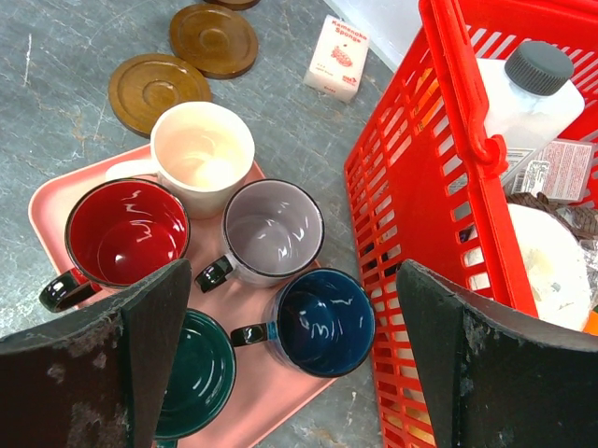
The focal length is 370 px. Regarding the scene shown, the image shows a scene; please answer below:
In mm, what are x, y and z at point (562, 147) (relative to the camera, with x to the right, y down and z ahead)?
(289, -85, 396)

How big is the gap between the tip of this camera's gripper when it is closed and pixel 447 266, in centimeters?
14.9

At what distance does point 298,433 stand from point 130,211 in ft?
0.858

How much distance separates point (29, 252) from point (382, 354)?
34.4 centimetres

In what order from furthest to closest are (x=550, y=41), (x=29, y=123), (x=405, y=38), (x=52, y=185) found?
(x=405, y=38) → (x=29, y=123) → (x=52, y=185) → (x=550, y=41)

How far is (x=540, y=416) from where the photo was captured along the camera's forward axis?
65mm

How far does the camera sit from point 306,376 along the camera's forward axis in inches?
14.34

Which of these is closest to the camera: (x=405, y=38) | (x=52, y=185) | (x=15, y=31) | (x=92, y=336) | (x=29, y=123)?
(x=92, y=336)

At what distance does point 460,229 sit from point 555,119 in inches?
3.59

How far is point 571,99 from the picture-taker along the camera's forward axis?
0.746 ft

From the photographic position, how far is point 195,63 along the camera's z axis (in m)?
0.436

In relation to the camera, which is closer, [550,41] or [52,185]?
[550,41]

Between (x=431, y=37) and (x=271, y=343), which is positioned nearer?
(x=431, y=37)

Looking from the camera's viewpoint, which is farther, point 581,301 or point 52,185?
point 52,185

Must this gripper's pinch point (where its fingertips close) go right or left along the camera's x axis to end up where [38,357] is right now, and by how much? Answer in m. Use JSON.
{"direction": "left", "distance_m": 0.043}

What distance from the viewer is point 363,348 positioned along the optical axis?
307 millimetres

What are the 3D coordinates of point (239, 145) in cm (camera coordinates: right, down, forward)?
(-5.4, -7.5, 34.1)

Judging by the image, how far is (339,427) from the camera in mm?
363

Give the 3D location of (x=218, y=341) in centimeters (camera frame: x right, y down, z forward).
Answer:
(-6.4, 9.4, 29.5)

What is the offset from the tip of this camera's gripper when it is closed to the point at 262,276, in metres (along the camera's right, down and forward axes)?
(-0.027, 0.025, 0.152)

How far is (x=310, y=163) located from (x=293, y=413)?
0.275m

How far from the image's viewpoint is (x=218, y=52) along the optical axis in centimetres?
45.2

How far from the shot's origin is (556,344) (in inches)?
2.50

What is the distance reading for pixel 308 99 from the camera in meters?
0.480

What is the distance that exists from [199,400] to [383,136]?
0.934ft

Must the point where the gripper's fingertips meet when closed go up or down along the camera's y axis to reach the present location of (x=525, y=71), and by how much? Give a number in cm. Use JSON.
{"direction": "up", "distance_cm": 10.8}

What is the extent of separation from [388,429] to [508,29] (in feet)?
1.221
